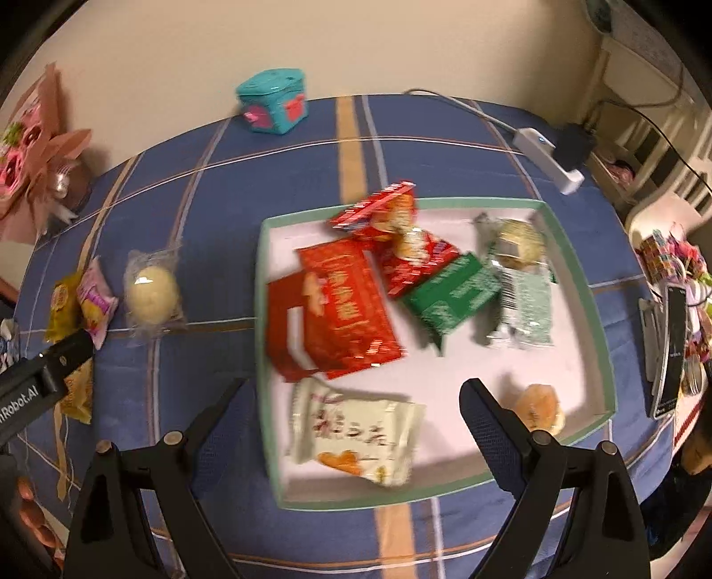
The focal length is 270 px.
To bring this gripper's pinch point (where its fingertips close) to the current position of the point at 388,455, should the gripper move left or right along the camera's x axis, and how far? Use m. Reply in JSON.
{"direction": "right", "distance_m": 0.022}

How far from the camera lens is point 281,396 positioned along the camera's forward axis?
19.7 centimetres

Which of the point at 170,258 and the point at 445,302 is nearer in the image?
the point at 445,302

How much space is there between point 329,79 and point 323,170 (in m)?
0.223

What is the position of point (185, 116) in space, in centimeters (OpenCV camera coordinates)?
(-30.5, -34.3, 33.3)

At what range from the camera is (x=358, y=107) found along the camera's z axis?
34.2 centimetres

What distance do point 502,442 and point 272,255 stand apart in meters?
0.221

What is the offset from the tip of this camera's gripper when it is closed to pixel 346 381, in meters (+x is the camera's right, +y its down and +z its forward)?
(-0.007, 0.020, 0.071)

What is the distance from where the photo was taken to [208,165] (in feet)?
1.001

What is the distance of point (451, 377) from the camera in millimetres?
197

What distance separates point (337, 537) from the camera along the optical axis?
15.3cm

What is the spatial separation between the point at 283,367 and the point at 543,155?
0.417 metres

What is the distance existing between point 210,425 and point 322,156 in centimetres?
31.0

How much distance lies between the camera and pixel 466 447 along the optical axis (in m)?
0.177

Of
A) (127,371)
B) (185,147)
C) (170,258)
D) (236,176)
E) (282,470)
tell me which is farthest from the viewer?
(185,147)

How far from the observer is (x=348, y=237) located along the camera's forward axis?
0.775 feet

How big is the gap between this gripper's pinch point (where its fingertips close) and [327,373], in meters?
0.069

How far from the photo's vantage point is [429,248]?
0.661ft

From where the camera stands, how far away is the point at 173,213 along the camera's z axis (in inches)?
10.85

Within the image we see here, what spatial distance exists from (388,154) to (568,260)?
235 millimetres

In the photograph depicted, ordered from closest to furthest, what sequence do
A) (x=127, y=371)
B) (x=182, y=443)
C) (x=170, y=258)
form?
(x=182, y=443) → (x=127, y=371) → (x=170, y=258)

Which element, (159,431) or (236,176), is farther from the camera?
(236,176)

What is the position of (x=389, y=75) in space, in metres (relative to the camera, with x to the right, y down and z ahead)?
(0.058, -0.382, 0.332)

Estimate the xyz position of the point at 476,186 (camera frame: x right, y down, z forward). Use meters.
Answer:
(0.140, -0.137, 0.270)

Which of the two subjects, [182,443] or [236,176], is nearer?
[182,443]

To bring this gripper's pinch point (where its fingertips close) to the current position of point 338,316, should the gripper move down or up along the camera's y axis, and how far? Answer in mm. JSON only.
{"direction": "up", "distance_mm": 29}

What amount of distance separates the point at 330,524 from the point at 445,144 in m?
0.425
